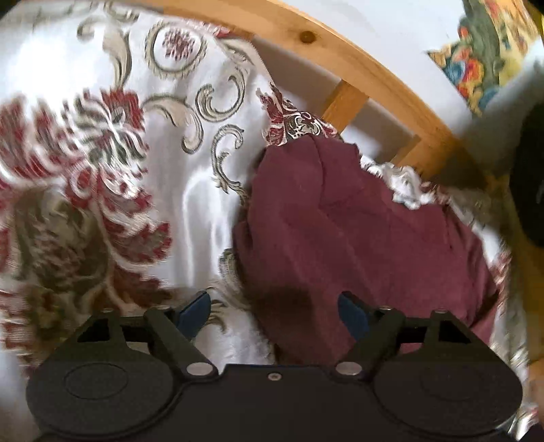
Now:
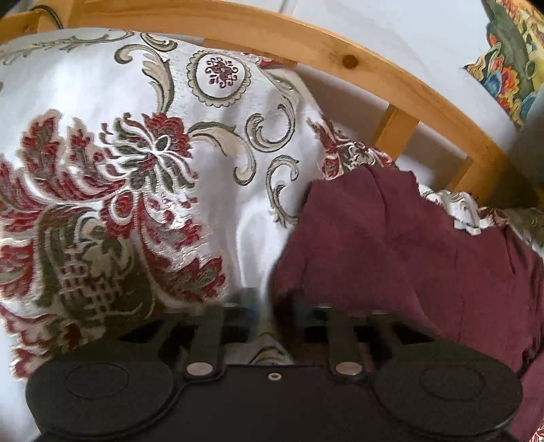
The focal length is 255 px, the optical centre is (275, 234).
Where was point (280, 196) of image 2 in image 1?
[223, 163]
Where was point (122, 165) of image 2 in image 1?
[82, 141]
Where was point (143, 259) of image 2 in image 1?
[102, 227]
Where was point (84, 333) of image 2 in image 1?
[57, 299]
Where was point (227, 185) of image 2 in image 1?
[175, 154]
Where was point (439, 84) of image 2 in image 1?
[396, 64]
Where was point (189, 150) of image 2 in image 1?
[142, 123]
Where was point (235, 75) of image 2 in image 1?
[190, 48]
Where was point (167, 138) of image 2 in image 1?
[123, 113]
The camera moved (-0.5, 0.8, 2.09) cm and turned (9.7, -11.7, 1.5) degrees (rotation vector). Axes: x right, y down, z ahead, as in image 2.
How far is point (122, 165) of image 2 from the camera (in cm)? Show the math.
In image 1: (82, 141)
Lens distortion: too large to triangulate
Depth by eye: about 12.8 cm
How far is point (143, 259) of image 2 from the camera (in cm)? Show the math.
In image 1: (102, 227)
Lens distortion: too large to triangulate
Depth by eye: about 12.8 cm
